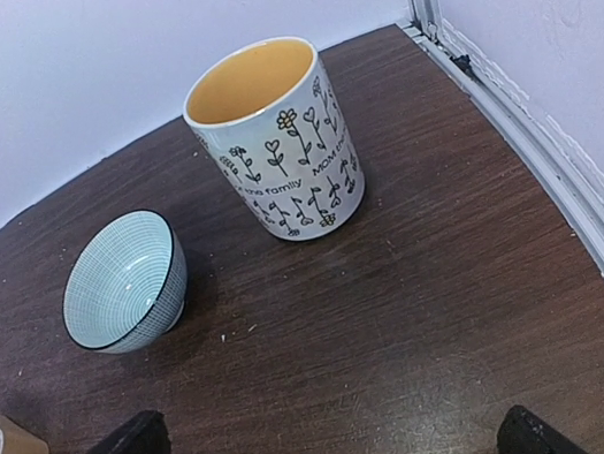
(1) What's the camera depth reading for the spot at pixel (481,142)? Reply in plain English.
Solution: The distance between the camera and the spot at pixel (481,142) comes out to 27.9 cm.
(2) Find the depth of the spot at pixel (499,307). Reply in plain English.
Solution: Measured from the camera, the spot at pixel (499,307) is 20.6 cm away.
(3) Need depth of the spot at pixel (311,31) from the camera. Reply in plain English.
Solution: From where the picture was taken, the spot at pixel (311,31) is about 44.9 cm away.
